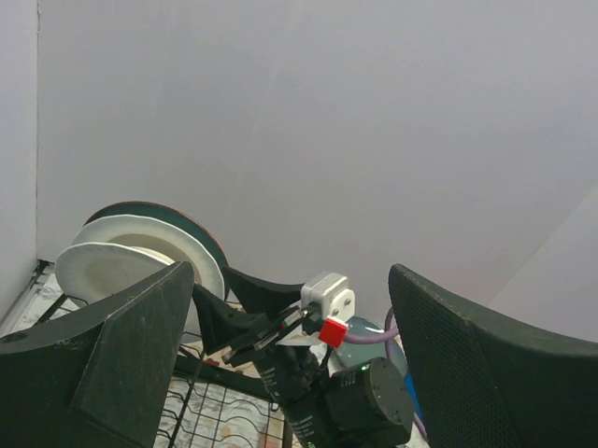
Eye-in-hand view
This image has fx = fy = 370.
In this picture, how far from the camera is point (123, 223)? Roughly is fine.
43 cm
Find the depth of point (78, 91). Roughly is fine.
64 cm
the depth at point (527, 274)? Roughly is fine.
99 cm
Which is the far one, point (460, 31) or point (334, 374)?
Point (460, 31)
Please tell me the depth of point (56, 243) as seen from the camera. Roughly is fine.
81 cm
